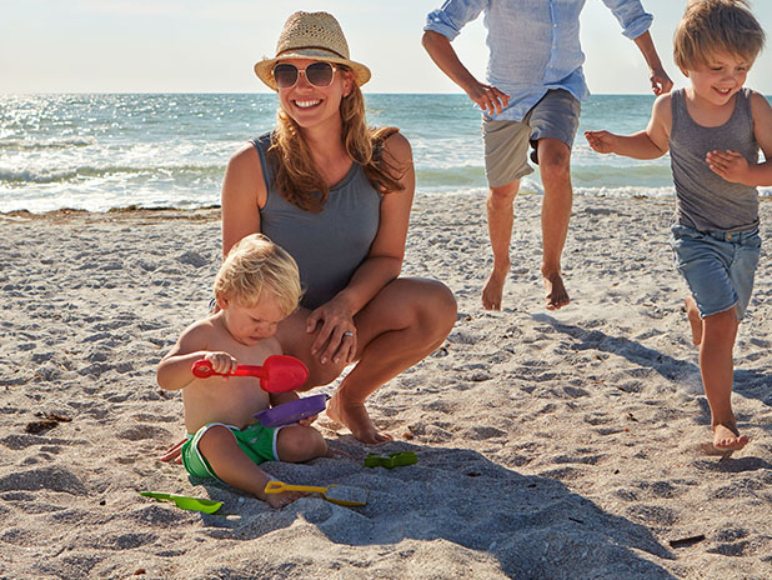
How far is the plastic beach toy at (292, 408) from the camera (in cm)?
294.3
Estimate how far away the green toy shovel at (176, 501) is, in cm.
265.4
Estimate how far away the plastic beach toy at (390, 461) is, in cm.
311.5
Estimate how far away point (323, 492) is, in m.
2.666
